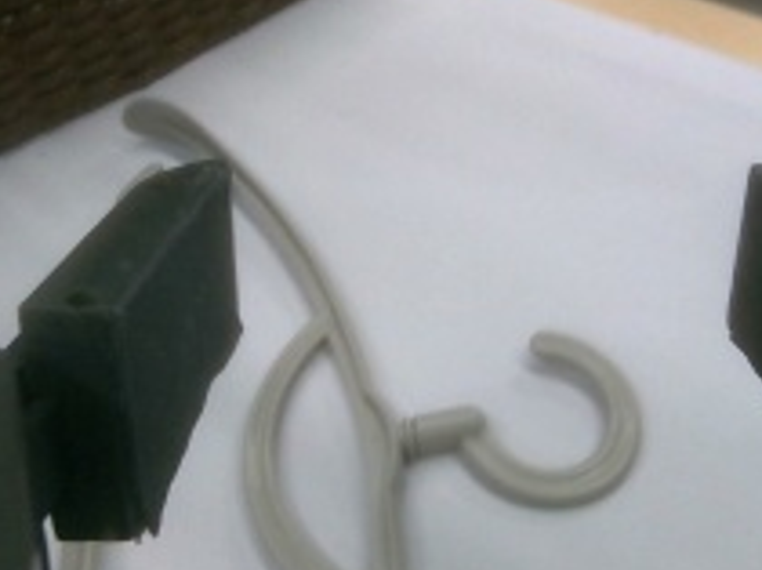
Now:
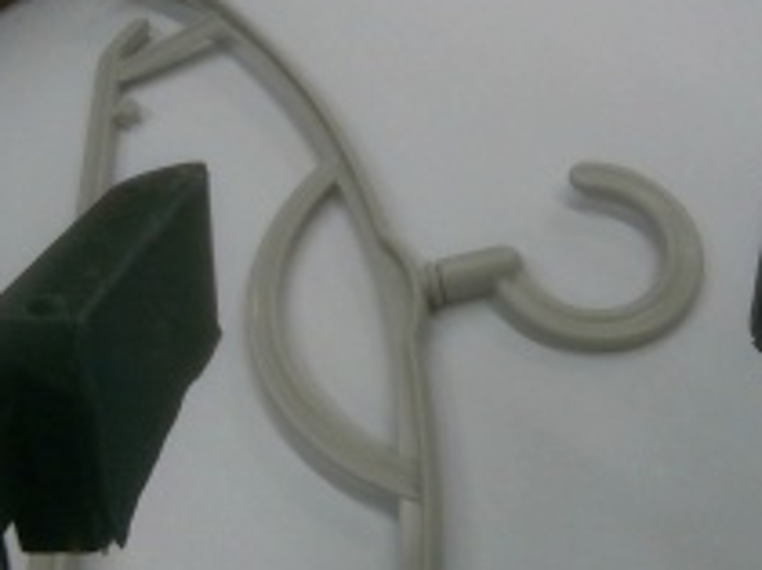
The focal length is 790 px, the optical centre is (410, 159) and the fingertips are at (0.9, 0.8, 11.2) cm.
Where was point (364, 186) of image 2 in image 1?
[351, 341]
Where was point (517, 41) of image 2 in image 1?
[489, 209]
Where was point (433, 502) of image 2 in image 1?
out of view
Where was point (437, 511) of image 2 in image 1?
out of view
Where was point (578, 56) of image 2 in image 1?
[543, 227]
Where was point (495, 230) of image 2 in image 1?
[463, 391]
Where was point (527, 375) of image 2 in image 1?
[487, 527]
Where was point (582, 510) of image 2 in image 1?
out of view
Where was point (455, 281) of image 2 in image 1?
[427, 436]
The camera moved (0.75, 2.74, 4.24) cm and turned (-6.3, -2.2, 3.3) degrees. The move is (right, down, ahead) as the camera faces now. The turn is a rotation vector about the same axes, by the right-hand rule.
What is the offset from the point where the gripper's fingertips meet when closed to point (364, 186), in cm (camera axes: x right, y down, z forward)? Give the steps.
Match in image 1: (351, 341)
Lens distortion: small
With the camera's turn undone = (351, 341) rotated by (6.3, 2.2, -3.3) degrees = (390, 253)
Disparity in y = 253 − 186 = 67 px
Pixels from centre = 253 − 159 = 94 px
Depth = (focal length × move down − pixels from centre × move ahead) / disparity = (790 × 2.74 − 94 × 4.24) / 67 = (2164.6 − 398.56) / 67 = 1766.04 / 67 = 26.4 cm
Right of the camera = (x − centre x) × depth / focal length = (364 − 410) × 26.4 / 790 = -1.5 cm
Down from the camera = (y − centre y) × depth / focal length = (186 − 159) × 26.4 / 790 = 0.9 cm
Offset = (right, down, depth) − fingertips = (-1.5, 0.9, 26.4) − (0.9, 0.8, 11.2) = (-2.4, 0.1, 15.2) cm
Between the fingers? no
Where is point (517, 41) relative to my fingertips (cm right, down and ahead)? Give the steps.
Match in image 1: (489, 209)
Lens distortion: small
With the camera's turn undone = (489, 209) rotated by (6.3, 2.2, -3.3) degrees = (520, 117)
Disparity in y = 117 − 41 = 76 px
Pixels from centre = 117 − 159 = -42 px
Depth = (focal length × move down − pixels from centre × move ahead) / disparity = (790 × 2.74 − (-42) × 4.24) / 76 = (2164.6 − (-178.08)) / 76 = 2342.68 / 76 = 30.8 cm
Right of the camera = (x − centre x) × depth / focal length = (517 − 410) × 30.8 / 790 = 4.2 cm
Down from the camera = (y − centre y) × depth / focal length = (41 − 159) × 30.8 / 790 = -4.6 cm
Offset = (right, down, depth) − fingertips = (4.2, -4.6, 30.8) − (0.9, 0.8, 11.2) = (3.3, -5.4, 19.6) cm
Between the fingers? no
